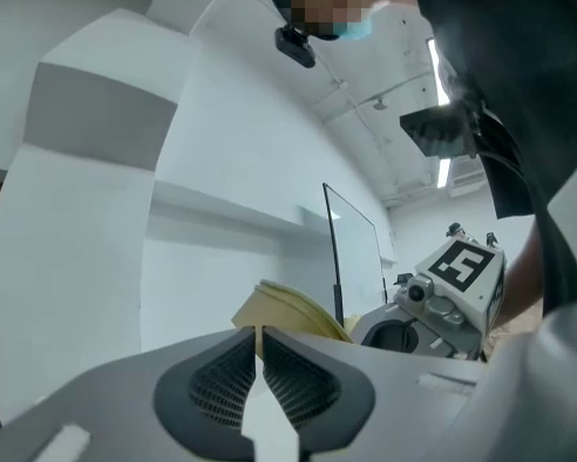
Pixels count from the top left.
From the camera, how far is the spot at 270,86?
Maybe 130.5 centimeters.
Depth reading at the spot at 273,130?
Looks like 111.0 centimeters.
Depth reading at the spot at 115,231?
About 31.2 centimeters.
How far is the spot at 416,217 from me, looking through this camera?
It's 449.5 centimeters away.
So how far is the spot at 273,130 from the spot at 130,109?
Best guess: 94.0 centimeters.
